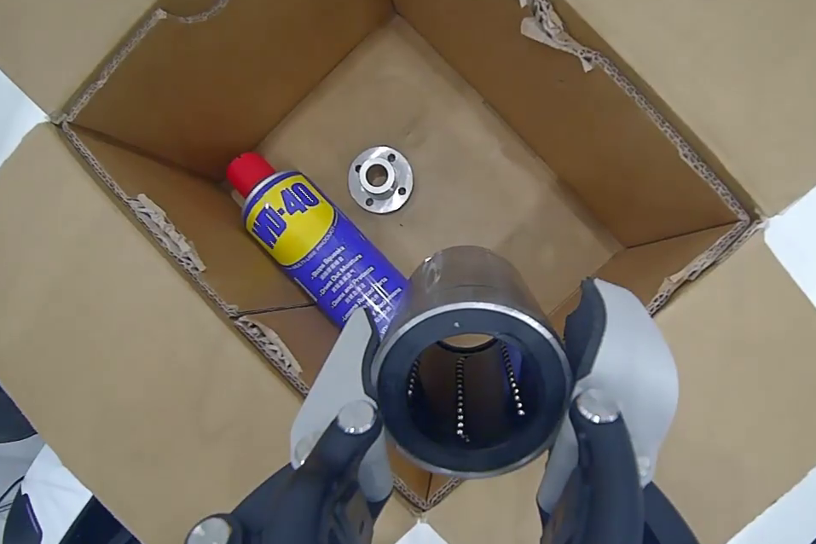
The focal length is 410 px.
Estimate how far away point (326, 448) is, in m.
0.084
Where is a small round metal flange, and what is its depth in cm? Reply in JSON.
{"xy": [379, 178], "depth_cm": 35.6}
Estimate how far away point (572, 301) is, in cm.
34.8
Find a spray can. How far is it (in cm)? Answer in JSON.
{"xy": [291, 218], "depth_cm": 29.8}
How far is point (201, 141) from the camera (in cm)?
30.4
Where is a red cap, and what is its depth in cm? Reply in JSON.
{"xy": [250, 169], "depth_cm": 31.3}
